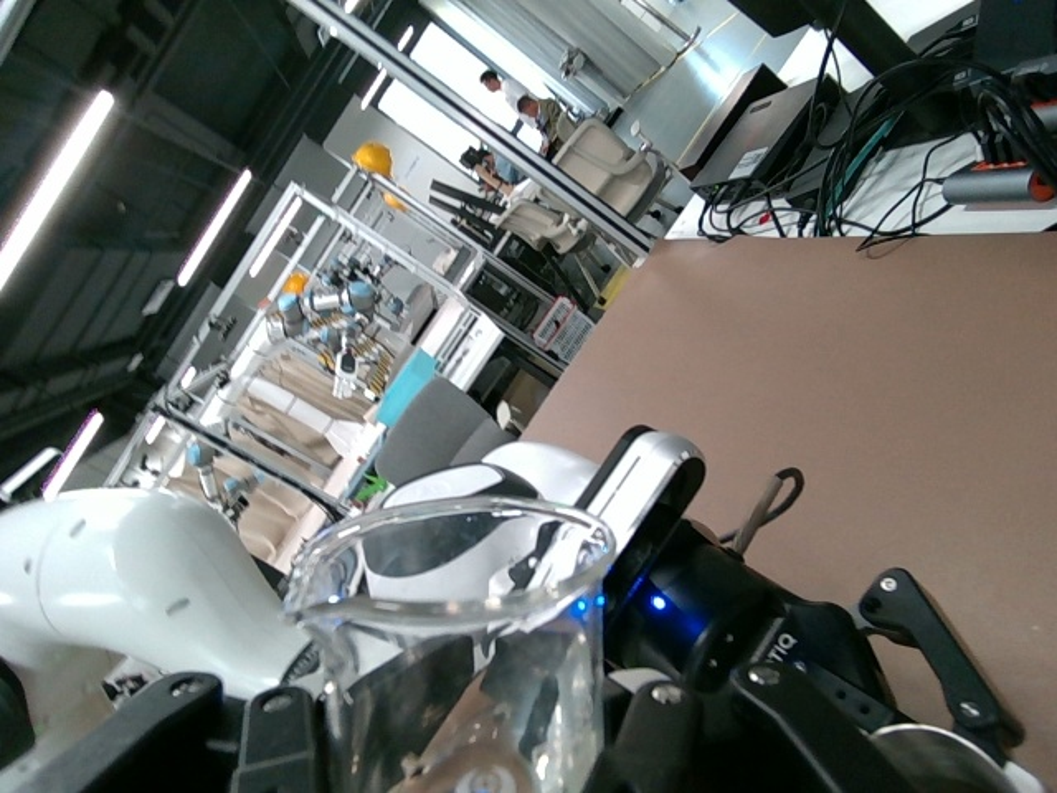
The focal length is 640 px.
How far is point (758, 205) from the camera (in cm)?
96.7
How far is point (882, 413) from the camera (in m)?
0.54
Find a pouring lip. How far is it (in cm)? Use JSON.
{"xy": [519, 603], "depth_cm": 9.9}
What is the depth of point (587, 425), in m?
1.09
